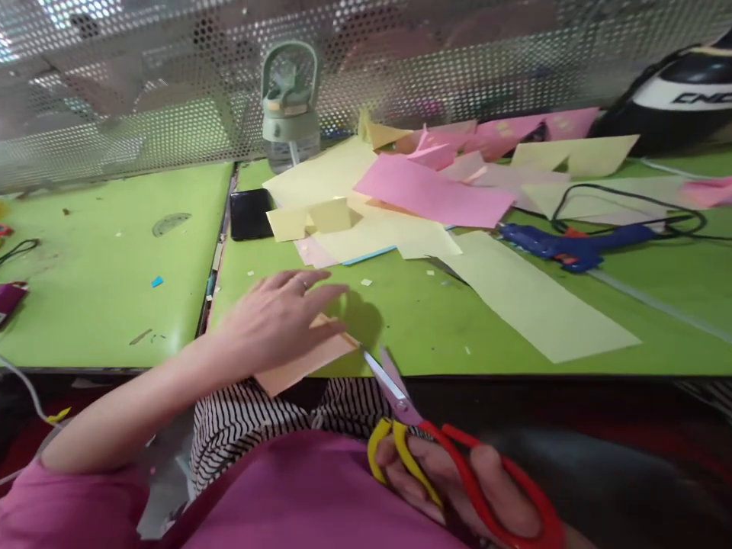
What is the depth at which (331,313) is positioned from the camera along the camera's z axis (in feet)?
1.001

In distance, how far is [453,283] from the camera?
0.357 m

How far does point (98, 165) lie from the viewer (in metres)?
0.451

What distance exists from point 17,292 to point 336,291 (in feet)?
1.814

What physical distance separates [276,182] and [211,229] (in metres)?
0.182

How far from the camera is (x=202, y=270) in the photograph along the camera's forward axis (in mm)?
311

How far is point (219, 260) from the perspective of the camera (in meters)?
0.328

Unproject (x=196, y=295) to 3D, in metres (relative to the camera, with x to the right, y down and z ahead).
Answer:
(-0.229, 0.041, 0.284)

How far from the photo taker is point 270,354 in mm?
164

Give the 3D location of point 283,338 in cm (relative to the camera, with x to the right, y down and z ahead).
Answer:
(-5.8, 6.3, 17.2)

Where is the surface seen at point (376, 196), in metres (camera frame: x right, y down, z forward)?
(0.014, -0.164, 0.417)

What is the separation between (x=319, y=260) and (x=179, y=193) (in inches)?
14.78

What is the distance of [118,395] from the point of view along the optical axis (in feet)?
0.460

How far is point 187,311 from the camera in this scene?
0.268 metres

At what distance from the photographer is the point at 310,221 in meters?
0.379

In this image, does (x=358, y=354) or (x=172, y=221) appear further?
(x=172, y=221)

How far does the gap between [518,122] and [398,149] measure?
18.2 centimetres

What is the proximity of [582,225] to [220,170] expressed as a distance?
1.983ft

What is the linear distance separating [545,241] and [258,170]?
20.01 inches
